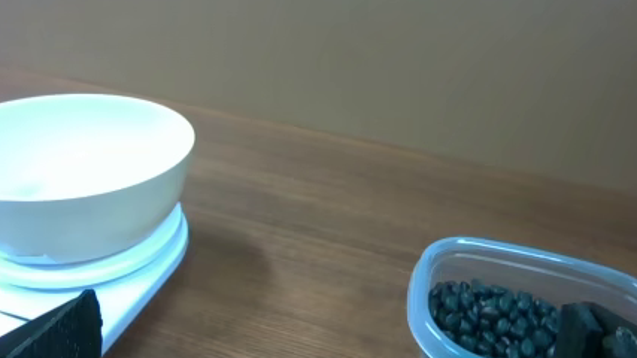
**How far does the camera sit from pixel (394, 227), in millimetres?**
about 470 millimetres

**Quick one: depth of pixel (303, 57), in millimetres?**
about 615 millimetres

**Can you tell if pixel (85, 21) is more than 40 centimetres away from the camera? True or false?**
true

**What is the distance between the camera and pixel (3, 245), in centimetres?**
about 29.2 centimetres

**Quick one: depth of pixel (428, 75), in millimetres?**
about 582 millimetres

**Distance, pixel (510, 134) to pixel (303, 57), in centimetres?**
about 27.9 centimetres

